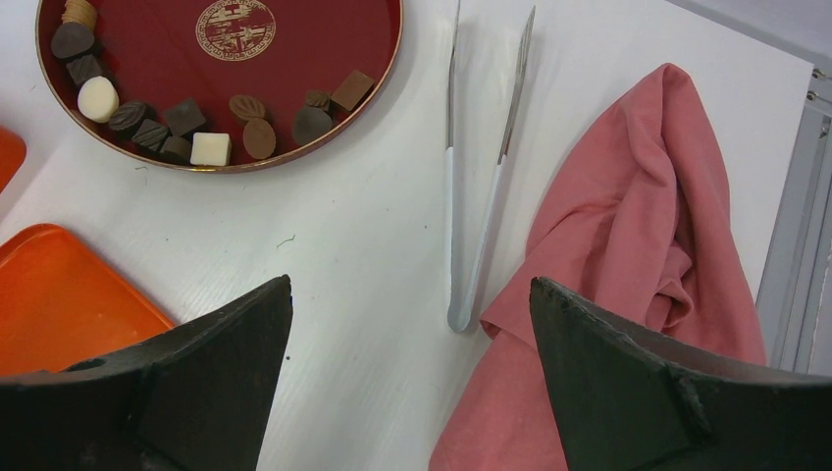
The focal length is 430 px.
Q: Swiping the round gold emblem at column 234, row 25 away from the gripper: left or right, from the camera's view?
A: Left.
Q: Would packing the chocolate at column 258, row 132 away shrink the tally of items left of the gripper in the camera's view?
A: Yes.
